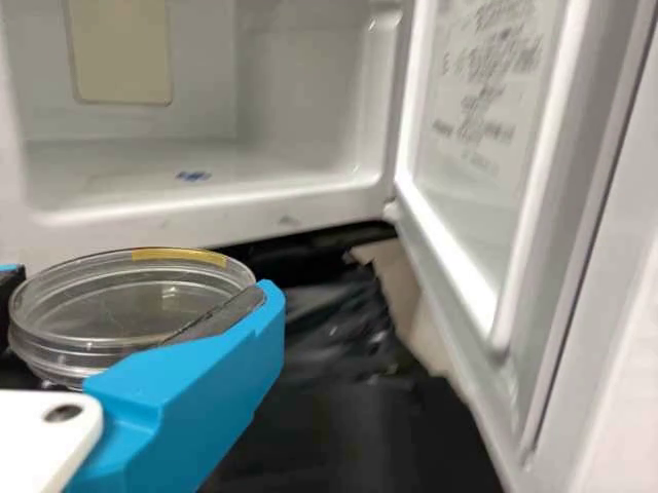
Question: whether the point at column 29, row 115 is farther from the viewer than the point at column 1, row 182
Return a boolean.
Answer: True

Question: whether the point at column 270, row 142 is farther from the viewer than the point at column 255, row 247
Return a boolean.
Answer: True

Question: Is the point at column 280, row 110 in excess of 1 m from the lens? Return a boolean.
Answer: False

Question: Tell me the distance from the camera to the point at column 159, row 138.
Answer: 0.533 m

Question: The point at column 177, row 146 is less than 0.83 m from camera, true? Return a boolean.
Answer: True

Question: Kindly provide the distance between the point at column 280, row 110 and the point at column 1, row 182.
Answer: 0.304 m

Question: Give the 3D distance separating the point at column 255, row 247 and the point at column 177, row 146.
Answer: 0.196 m

